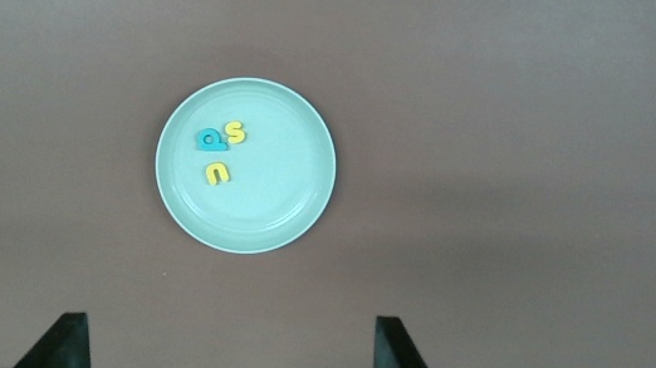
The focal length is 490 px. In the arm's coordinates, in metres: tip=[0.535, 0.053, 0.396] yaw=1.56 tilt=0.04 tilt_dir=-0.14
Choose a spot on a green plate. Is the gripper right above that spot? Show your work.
Green plate: at (278, 211)
Going straight down, the gripper lands at: (256, 150)
Gap right in the image: about 0.024 m
Gap up in the image: about -0.072 m
Image right, in the arm's axes = (cos(yaw), sin(yaw)) = (cos(1.56), sin(1.56)) = (0.011, 1.000)
Image up, in the arm's axes = (-sin(yaw), cos(yaw)) = (-1.000, 0.011)
Move = gap right * image right + gap up * image up = 0.024 * (0.011, 1.000) + (-0.072) * (-1.000, 0.011) = (0.072, 0.023) m
New position = tip + move = (0.535, 0.053) + (0.072, 0.023) = (0.607, 0.076) m
Length of the move = sqrt(0.072^2 + 0.023^2) = 0.076 m
Lined up (within 0.02 m)? 0.076 >= 0.02, so no
